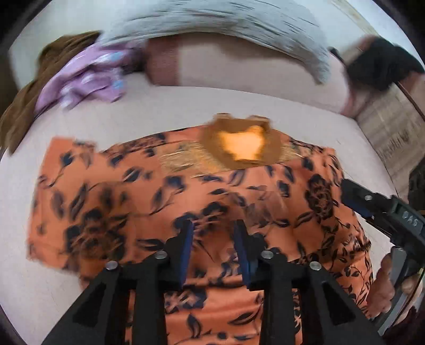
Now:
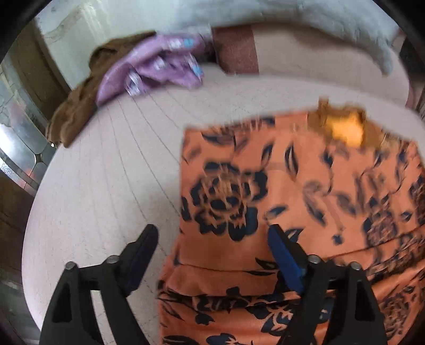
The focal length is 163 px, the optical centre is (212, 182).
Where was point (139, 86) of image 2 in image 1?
[68, 98]
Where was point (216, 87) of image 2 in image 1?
[133, 100]
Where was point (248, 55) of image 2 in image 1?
[172, 66]
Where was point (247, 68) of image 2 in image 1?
[170, 78]
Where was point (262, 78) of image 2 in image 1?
[182, 88]
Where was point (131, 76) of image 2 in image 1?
[63, 87]
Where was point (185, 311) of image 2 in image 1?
hidden
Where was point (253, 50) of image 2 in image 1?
[178, 61]
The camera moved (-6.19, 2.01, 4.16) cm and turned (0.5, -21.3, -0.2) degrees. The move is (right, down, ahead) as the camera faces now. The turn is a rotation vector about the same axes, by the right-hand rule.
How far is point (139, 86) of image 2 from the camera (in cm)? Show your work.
Match in image 1: (68, 98)
Lens distortion: too large to triangulate
Estimated depth ≈ 28.8 cm
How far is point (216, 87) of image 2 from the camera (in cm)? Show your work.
Match in image 1: (133, 100)
Lens distortion: too large to triangulate
Estimated depth ≈ 30.4 cm
